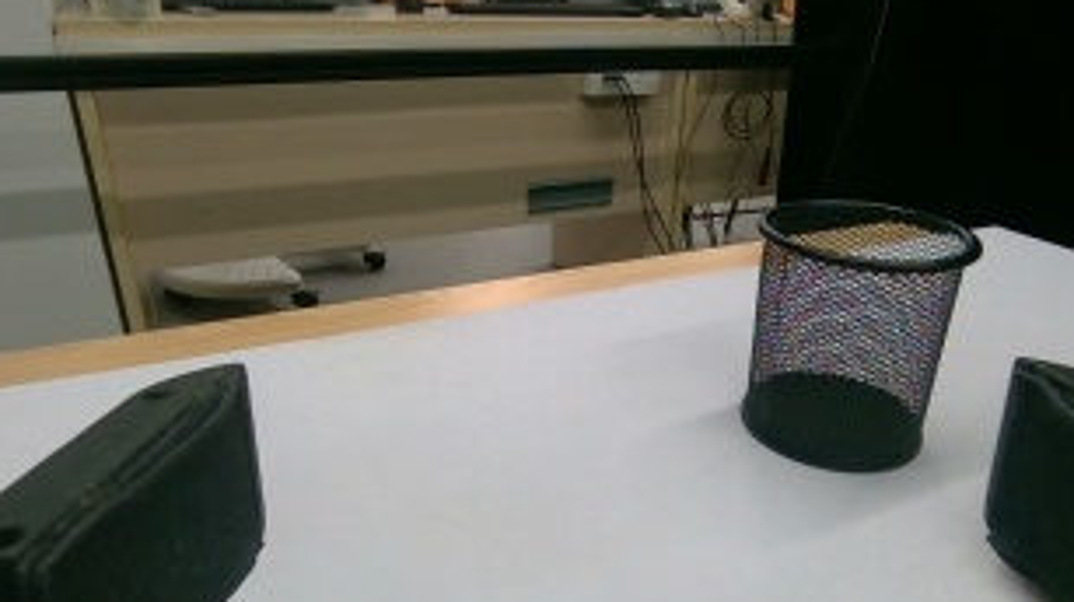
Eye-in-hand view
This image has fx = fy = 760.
The overall length of the cup at (865, 264) works out to 13 centimetres.
The breadth of the cup at (865, 264) is about 8 centimetres.
